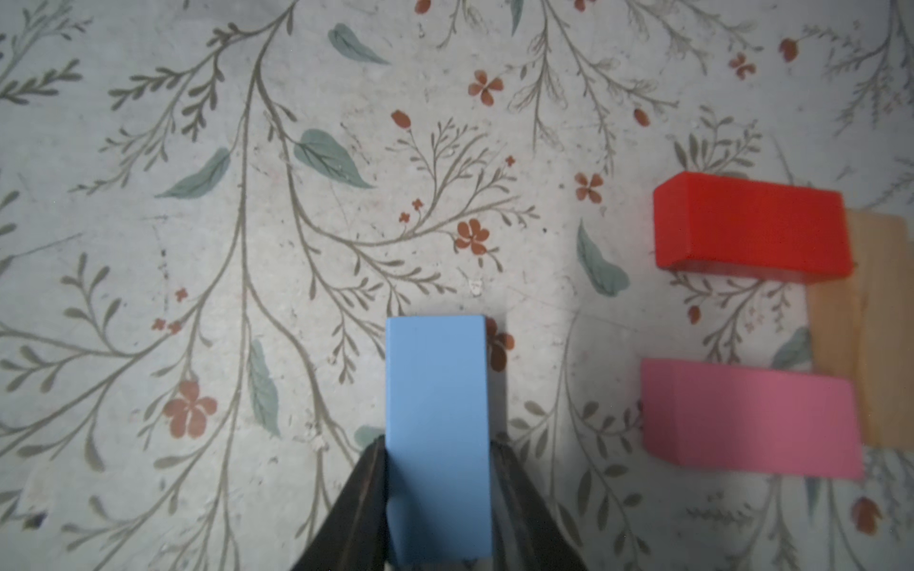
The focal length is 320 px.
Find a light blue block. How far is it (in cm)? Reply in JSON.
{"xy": [439, 494], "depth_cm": 8.6}
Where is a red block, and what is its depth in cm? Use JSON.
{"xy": [731, 227], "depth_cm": 10.8}
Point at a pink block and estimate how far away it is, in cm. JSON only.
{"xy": [728, 417], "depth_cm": 9.6}
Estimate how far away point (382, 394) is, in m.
0.103
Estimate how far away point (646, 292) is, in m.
0.117
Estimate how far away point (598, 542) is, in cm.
10.1
